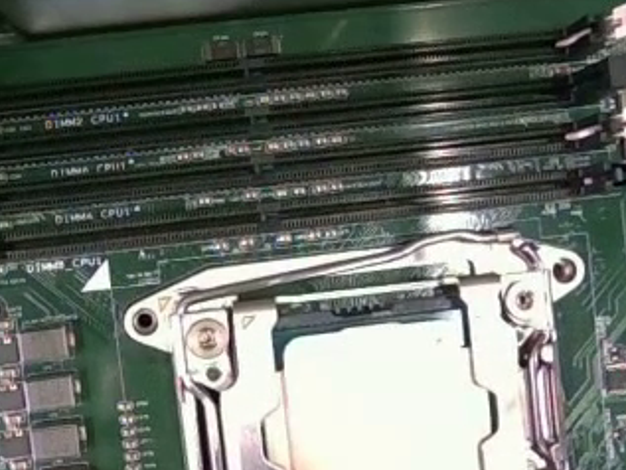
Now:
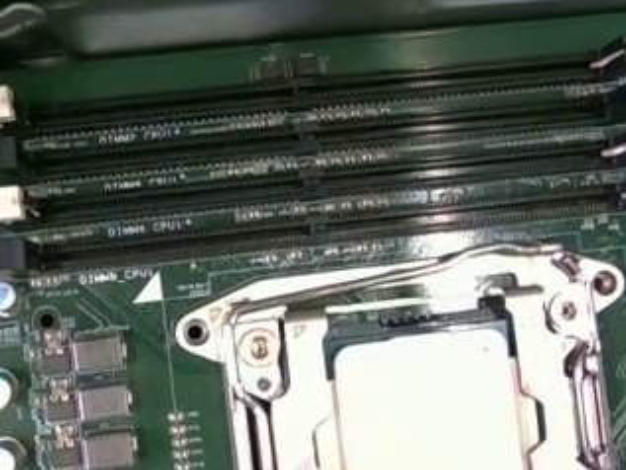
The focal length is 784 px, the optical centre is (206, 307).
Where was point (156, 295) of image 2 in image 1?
[105, 283]
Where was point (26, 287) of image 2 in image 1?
out of view
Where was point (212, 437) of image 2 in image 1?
[161, 426]
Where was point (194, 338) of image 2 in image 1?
[143, 327]
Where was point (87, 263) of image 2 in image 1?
[34, 252]
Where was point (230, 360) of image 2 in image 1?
[178, 350]
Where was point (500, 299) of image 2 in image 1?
[455, 288]
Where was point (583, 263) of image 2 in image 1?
[542, 251]
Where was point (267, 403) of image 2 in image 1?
[216, 394]
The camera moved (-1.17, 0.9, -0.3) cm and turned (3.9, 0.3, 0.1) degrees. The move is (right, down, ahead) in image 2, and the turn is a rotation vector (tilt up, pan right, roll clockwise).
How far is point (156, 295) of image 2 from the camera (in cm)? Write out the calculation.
In image 1: (105, 283)
Lens distortion: small
Without the rotation = (105, 283) rotated by (-3.9, -0.3, -0.1) degrees = (101, 337)
Disparity in x = 101 - 156 = -55 px
Pixels from centre = 101 - 206 = -105 px
Depth = (focal length · move right - pixels from centre · move ahead) / disparity = (784 · (-1.17) - (-105) · (-0.3)) / (-55) = (-917.28 - 31.5) / (-55) = -948.78 / (-55) = 17.3 cm
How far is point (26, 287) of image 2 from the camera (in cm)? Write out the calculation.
In image 1: out of view, so can't triangulate
Estimated depth ≈ 17.0 cm
